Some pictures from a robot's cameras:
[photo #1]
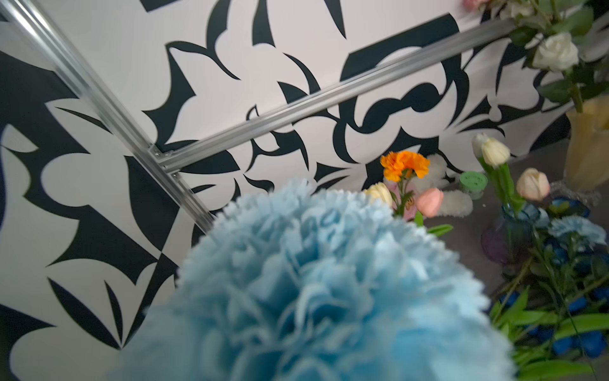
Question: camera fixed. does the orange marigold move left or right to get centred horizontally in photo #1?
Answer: left

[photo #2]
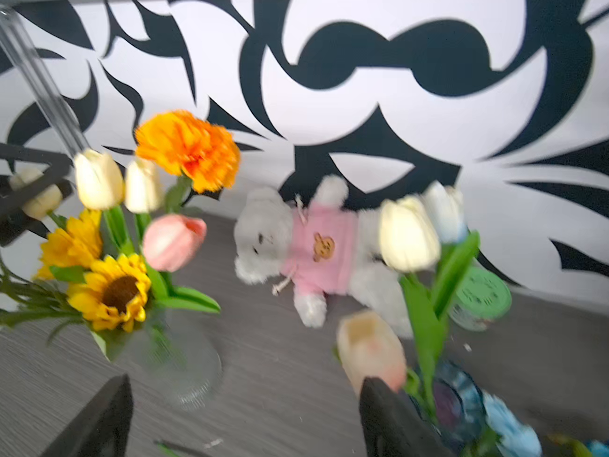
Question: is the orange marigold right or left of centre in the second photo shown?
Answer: left

